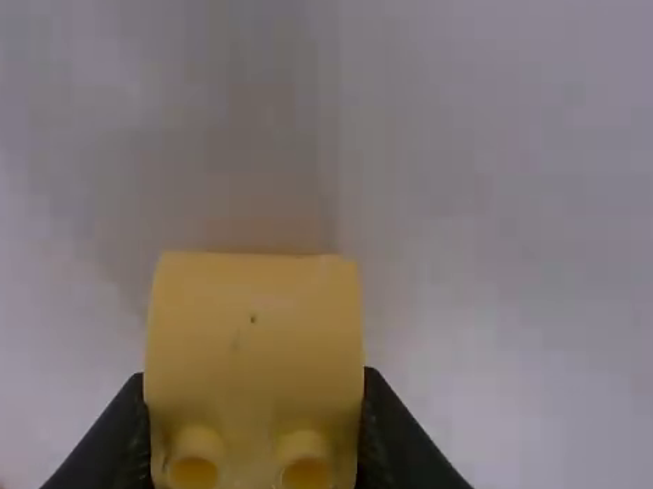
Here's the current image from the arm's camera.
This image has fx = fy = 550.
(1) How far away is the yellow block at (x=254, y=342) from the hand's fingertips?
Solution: 0.8 in
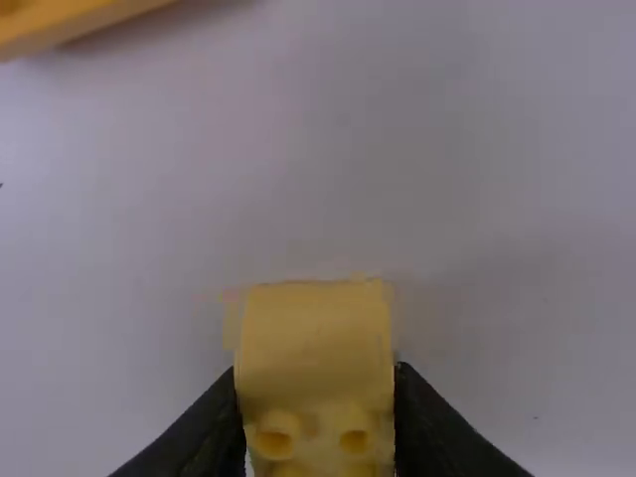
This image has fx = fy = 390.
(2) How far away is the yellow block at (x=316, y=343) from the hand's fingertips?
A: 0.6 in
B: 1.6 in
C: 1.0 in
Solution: C
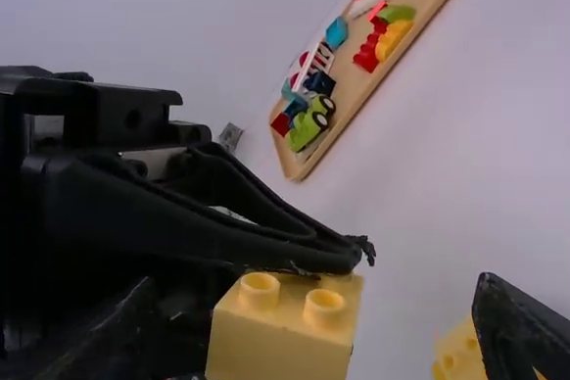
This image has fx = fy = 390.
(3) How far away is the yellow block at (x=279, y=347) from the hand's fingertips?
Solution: 0.6 in
